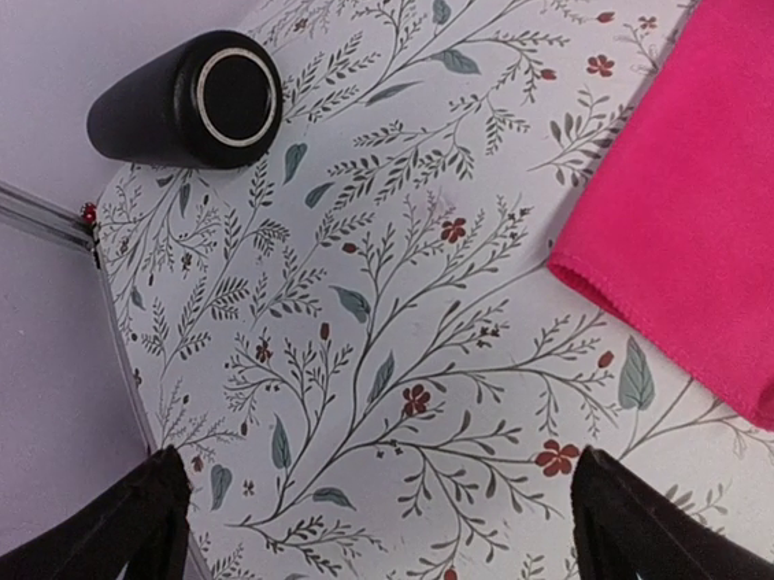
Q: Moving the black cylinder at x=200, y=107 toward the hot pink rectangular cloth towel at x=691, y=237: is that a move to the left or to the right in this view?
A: right
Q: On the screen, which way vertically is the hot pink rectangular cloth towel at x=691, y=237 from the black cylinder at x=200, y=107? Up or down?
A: down
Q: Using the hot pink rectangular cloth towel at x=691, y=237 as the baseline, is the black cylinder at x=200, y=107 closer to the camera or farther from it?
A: farther
